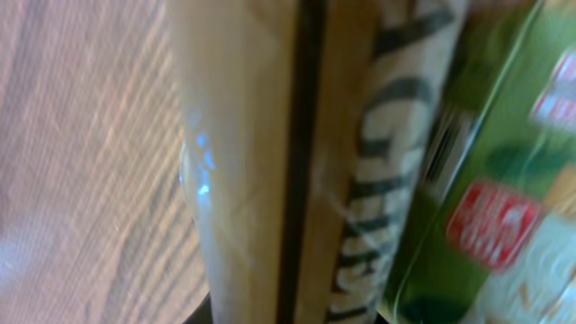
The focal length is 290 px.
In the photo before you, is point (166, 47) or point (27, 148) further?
point (27, 148)

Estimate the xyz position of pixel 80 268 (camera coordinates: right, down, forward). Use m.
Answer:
(-0.138, 0.073, 0.194)

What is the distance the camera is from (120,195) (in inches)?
6.12

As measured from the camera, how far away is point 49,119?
0.151 metres

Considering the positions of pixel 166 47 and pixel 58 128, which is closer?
pixel 166 47

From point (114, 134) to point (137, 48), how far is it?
0.149ft

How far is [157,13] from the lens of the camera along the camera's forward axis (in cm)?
11.1

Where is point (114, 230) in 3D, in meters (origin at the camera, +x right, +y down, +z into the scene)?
(-0.099, 0.041, 0.168)

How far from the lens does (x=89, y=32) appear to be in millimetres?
124

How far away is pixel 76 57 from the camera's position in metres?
0.131

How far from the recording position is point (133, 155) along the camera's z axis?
0.142m

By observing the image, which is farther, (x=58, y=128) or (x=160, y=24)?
(x=58, y=128)

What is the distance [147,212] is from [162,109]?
6.0 centimetres

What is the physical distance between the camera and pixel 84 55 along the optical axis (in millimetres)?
129

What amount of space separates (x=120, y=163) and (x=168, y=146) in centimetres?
3.4

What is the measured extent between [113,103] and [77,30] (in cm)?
3.3

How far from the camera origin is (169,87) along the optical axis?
12.2cm
